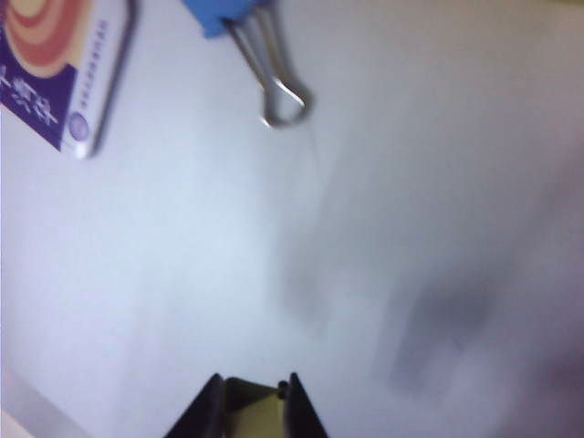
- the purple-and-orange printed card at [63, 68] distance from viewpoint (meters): 0.16
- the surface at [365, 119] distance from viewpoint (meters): 0.11
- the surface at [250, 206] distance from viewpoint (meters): 0.14
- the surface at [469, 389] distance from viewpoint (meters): 0.12
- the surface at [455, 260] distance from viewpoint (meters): 0.11
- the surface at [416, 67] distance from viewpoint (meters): 0.11
